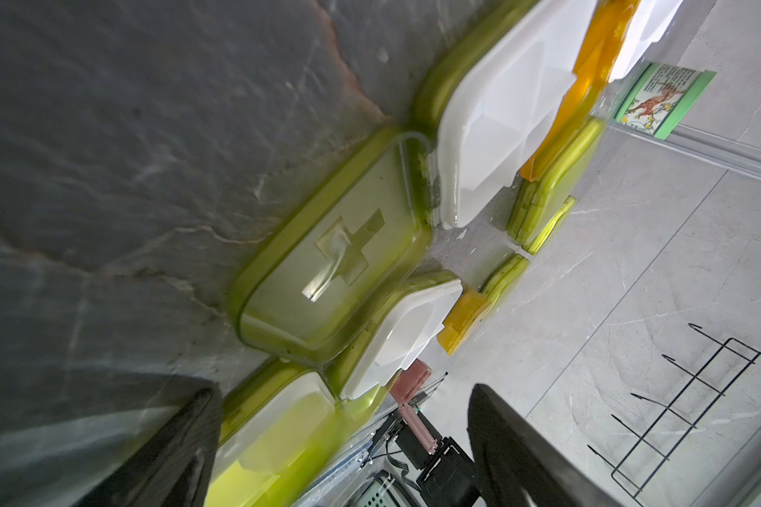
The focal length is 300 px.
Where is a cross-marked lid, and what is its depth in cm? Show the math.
Pixel: (350, 246)
Endpoints: (259, 348), (411, 176)
Span in the image = √((411 - 259)² + (348 - 176)²) = 230 px
Physical span ≈ 6.9 cm
Distance = focal length · physical span / span in the image = 300 · 6.9 / 230 = 9.0 cm
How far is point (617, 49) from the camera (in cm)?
15.8
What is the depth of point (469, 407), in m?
0.09
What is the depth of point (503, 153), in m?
0.10
